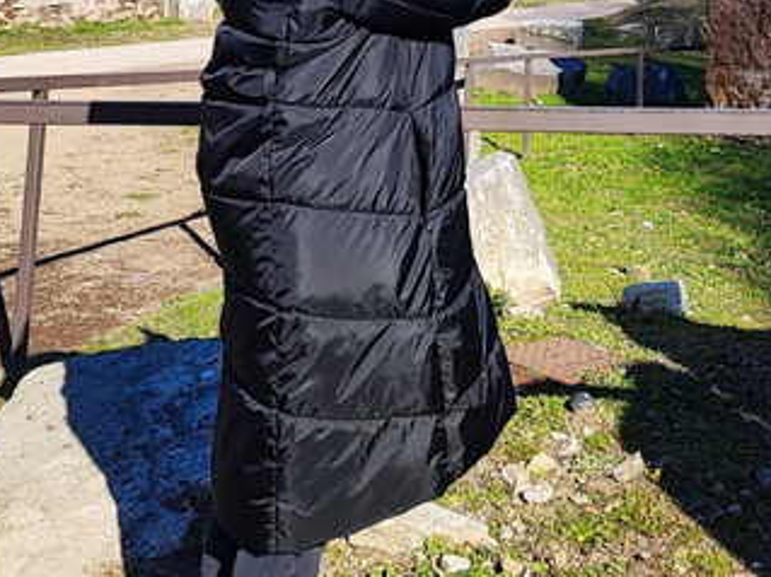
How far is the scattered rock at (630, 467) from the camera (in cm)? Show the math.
Edge pixels: (612, 478), (644, 459)
Real span ≈ 8.5 cm
Span in the image = sqrt((644 - 612)^2 + (478 - 459)^2) = 37 px
Focal length ≈ 1420 px
Depth = focal length * real span / span in the image = 1420 * 8.5 / 37 = 326.2 cm
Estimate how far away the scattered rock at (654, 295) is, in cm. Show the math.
Edge pixels: (620, 298), (688, 298)
Real span ≈ 23.0 cm
Span in the image = 688 - 620 = 68 px
Depth = focal length * real span / span in the image = 1420 * 23.0 / 68 = 480.3 cm
